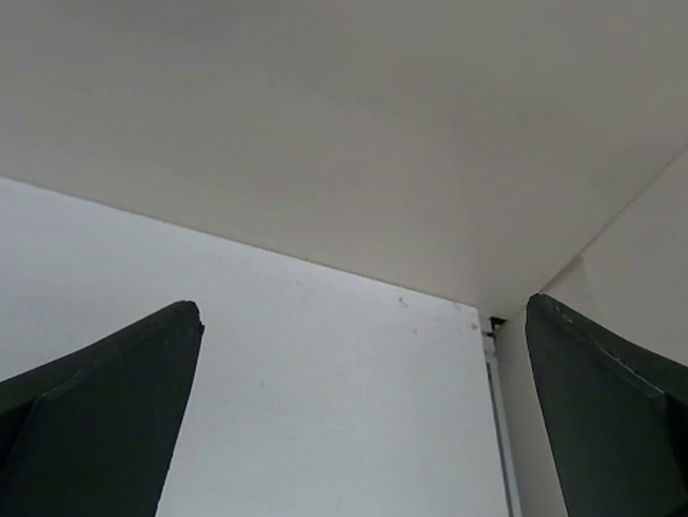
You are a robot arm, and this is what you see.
> Can you tell me which is farther away, pixel (239, 234) or pixel (386, 121)?
Pixel (239, 234)
> How far does pixel (239, 234) sit from pixel (680, 115)? A rough figure will do.
46 centimeters
> Estimate, in the real 3D scene, the distance from pixel (544, 151) to pixel (386, 121). A rough figure will do.
16 centimeters
> Work out how far pixel (525, 232) is from the camera's viewpoint. A rough figure will do.
62 centimeters
> Estimate the distance between the camera and pixel (680, 115). A rough figure will do.
49 centimeters
> Give me the range from the camera to pixel (544, 151). A rough figure will do.
53 centimeters
> I want the one farther from the camera, pixel (342, 33) or pixel (618, 407).
Pixel (342, 33)
> Estimate the true distance between pixel (618, 407) and pixel (525, 232). A rough figure will do.
56 centimeters
